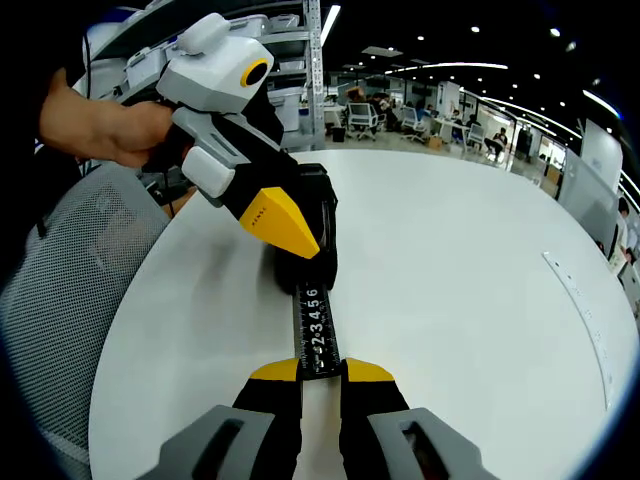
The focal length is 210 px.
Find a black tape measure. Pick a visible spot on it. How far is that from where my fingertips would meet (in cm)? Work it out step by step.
Where the fingertips would meet: at (329, 351), depth ≈ 12.5 cm
Black tape measure: at (318, 344), depth ≈ 11.7 cm
Ahead = object depth − fingertip depth = 11.7 − 12.5 = -0.8 cm
Right of the fingertips ≈ -0.7 cm
Down from the fingertips ≈ -0.9 cm
Distance = √(ahead² + right² + down²) = √((-0.8)² + (-0.7)² + (-0.9)²) = 1.4 cm
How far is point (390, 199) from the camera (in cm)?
29.4
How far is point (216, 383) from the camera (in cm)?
11.1
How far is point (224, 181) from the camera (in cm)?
10.5
